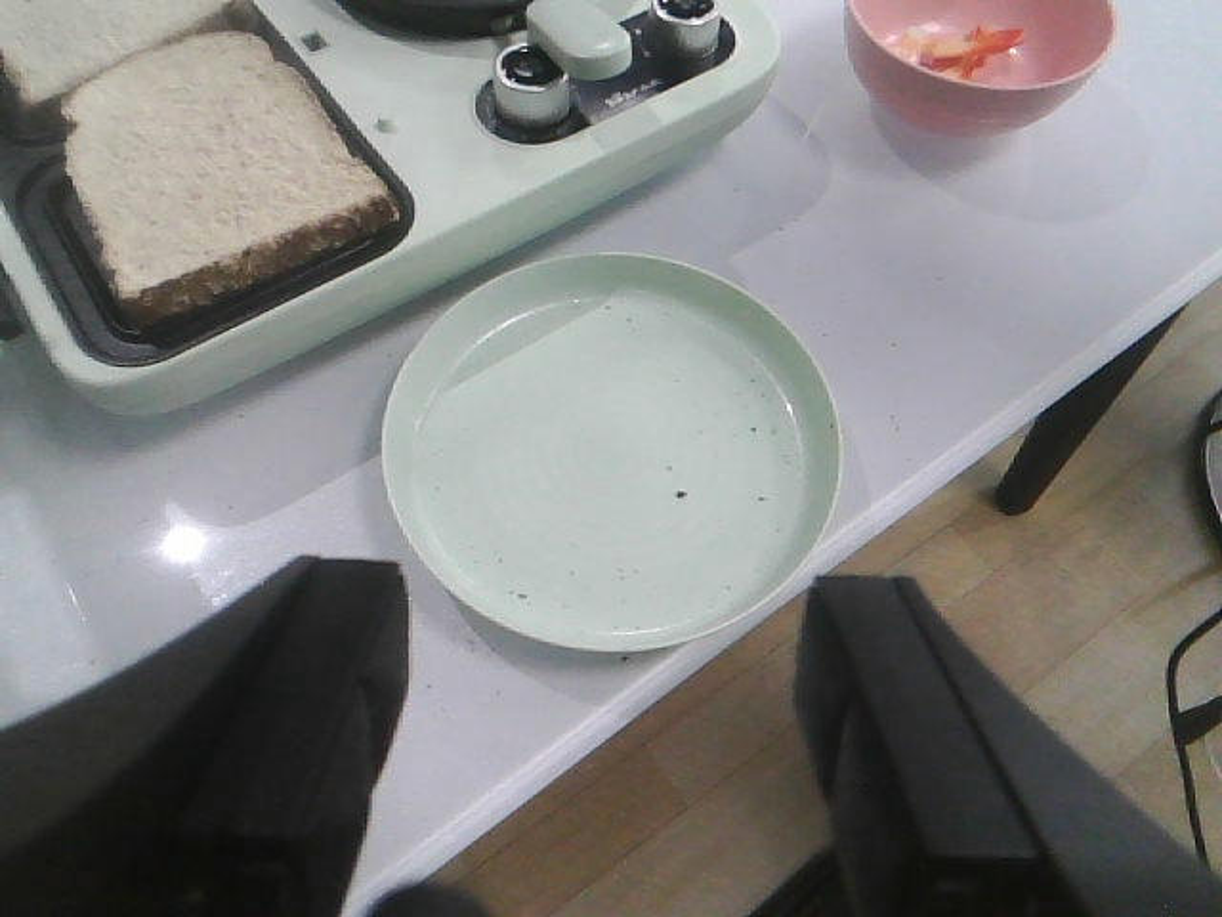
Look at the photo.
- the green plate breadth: 18.3 centimetres
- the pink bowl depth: 45.8 centimetres
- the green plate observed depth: 39.6 centimetres
